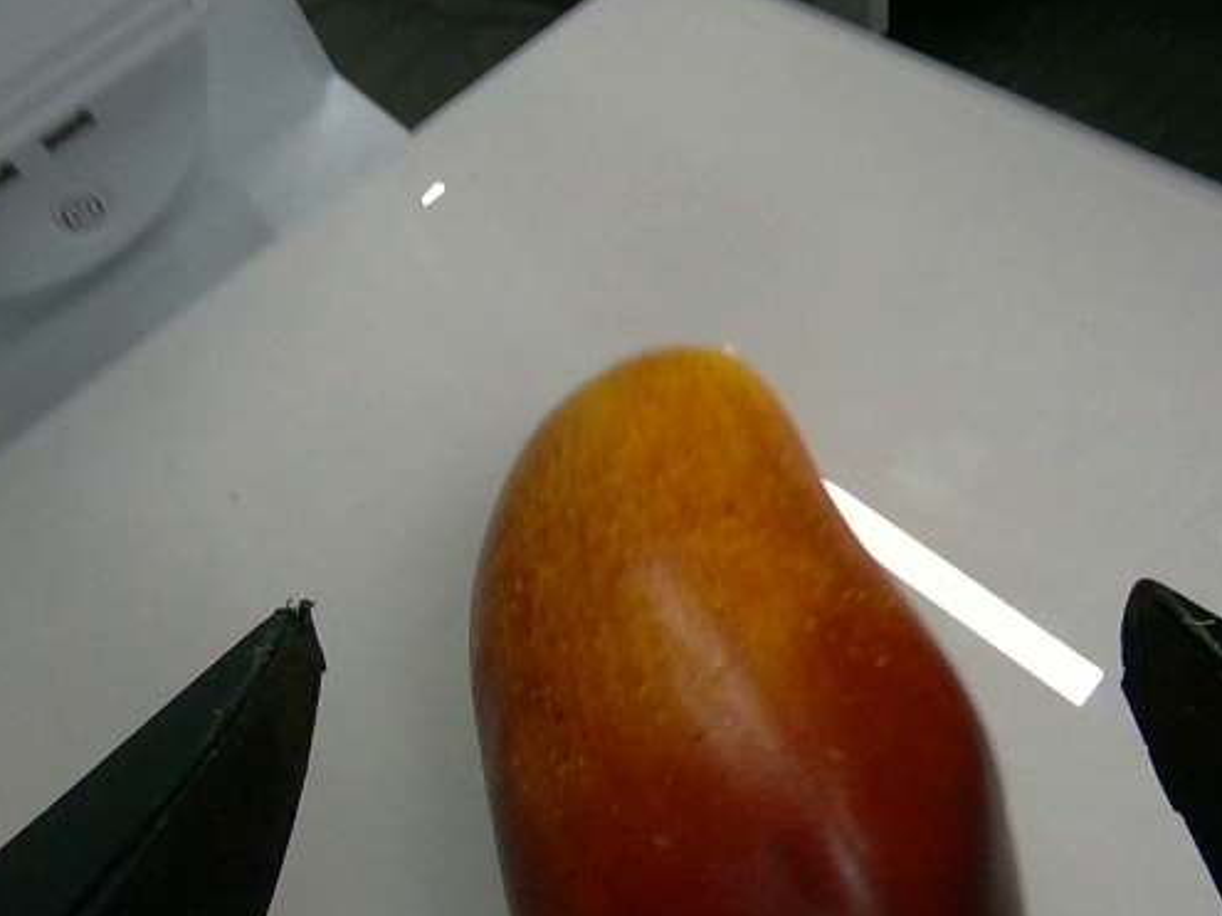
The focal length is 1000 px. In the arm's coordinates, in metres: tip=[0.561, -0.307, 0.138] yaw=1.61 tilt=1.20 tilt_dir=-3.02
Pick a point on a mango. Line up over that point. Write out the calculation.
Mango: at (727, 692)
Spot straight below the gripper: (731, 664)
Gap right in the picture ≈ 0.000 m
Gap up in the picture ≈ -0.003 m
Picture right, in the arm's axes = (cos(yaw), sin(yaw)) = (cos(1.61), sin(1.61)) = (-0.039, 0.999)
Picture up, in the arm's axes = (-sin(yaw), cos(yaw)) = (-0.999, -0.039)
Move = gap right * picture right + gap up * picture up = 0.000 * (-0.039, 0.999) + (-0.003) * (-0.999, -0.039) = (0.003, 0.000) m
New position = tip + move = (0.561, -0.307) + (0.003, 0.000) = (0.564, -0.307) m
Length of the move = sqrt(0.003^2 + 0.000^2) = 0.003 m
Lined up before the move (within 0.02 m)? 0.003 < 0.02, so yes
